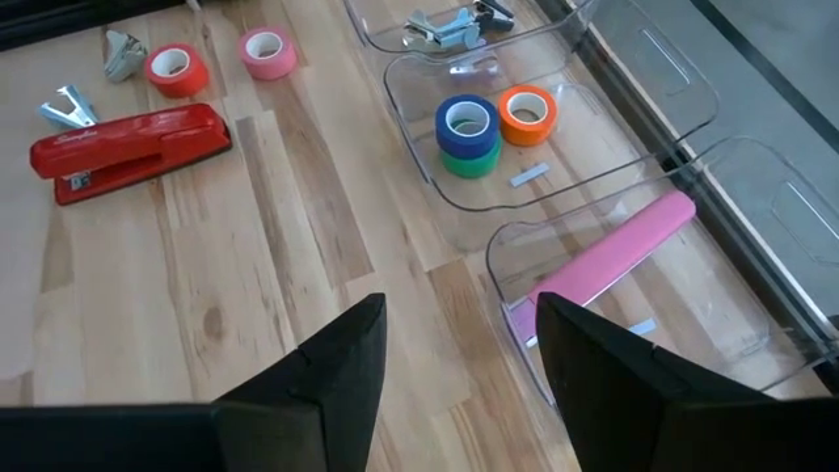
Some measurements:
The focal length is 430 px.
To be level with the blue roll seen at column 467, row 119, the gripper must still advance 0.339 meters.
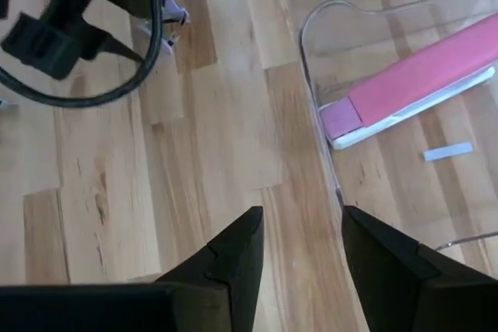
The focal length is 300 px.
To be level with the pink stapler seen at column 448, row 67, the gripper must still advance 0.130 meters.
